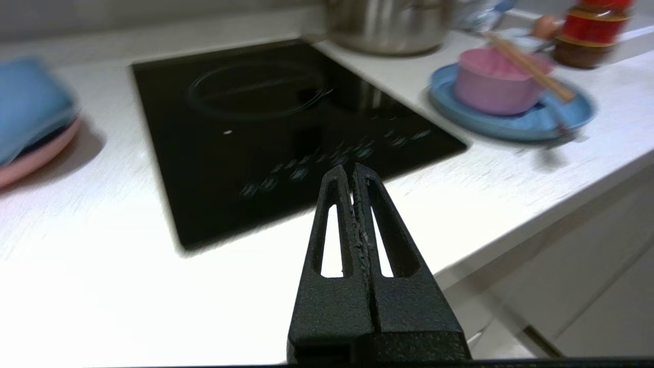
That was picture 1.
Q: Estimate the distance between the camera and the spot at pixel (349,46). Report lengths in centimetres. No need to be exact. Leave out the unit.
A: 60
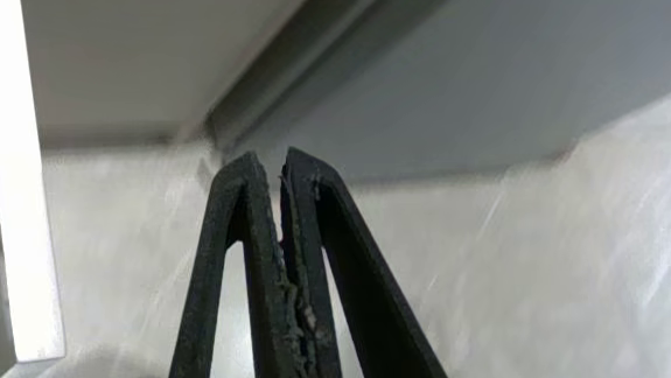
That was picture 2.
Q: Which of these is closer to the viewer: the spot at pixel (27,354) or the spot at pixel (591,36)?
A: spot at pixel (27,354)
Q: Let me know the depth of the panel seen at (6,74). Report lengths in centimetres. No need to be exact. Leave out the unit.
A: 28
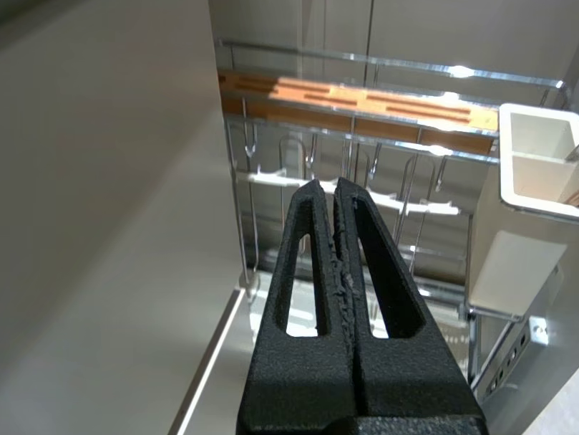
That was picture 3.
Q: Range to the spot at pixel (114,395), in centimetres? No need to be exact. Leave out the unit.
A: 30
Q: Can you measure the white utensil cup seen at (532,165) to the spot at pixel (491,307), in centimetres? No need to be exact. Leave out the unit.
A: 16
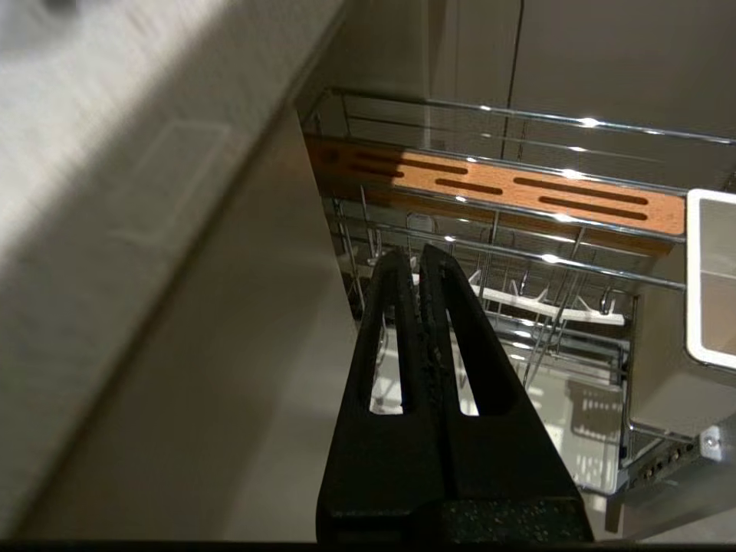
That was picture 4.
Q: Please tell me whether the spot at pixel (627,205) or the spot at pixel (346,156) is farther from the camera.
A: spot at pixel (346,156)
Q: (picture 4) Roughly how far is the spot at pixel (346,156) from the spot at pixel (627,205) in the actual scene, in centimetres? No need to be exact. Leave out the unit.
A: 26
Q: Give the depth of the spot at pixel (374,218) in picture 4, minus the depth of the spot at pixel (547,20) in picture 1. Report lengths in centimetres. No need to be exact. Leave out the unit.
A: -9
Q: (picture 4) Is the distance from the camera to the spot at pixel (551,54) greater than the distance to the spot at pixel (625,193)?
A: yes
